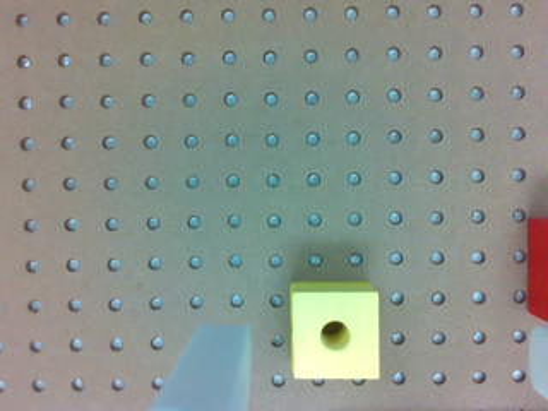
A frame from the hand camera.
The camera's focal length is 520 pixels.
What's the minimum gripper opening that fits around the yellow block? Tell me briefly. Just about 4.9 centimetres.
